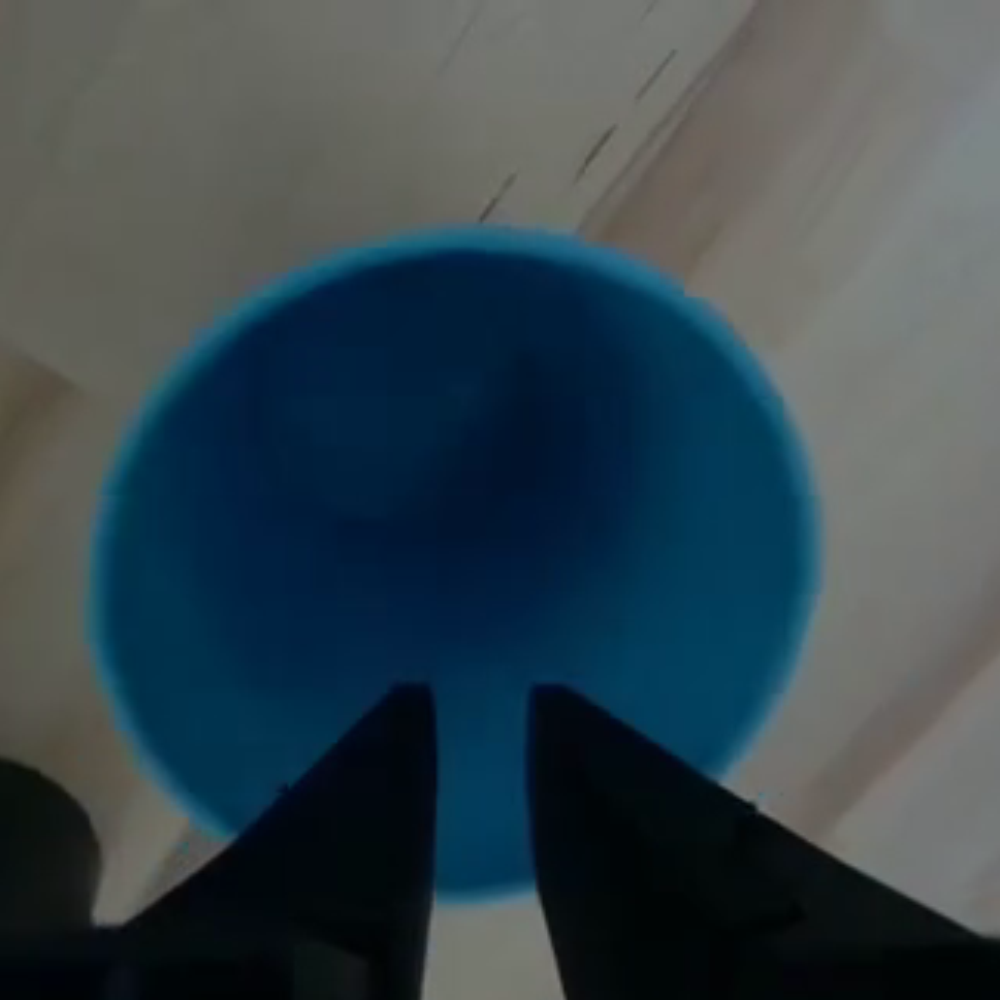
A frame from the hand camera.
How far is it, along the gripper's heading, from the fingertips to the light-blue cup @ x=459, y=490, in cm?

9.7cm.

